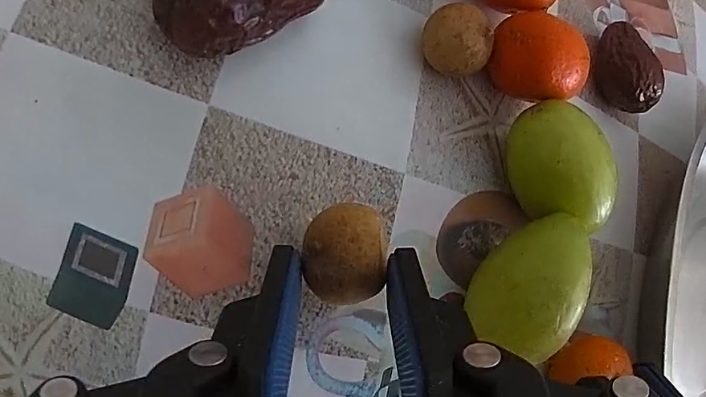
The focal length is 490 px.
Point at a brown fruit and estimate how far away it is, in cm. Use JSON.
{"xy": [343, 252], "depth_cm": 12.0}
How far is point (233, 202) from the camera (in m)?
0.140
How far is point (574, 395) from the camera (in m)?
0.070
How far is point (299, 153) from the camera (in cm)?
15.1
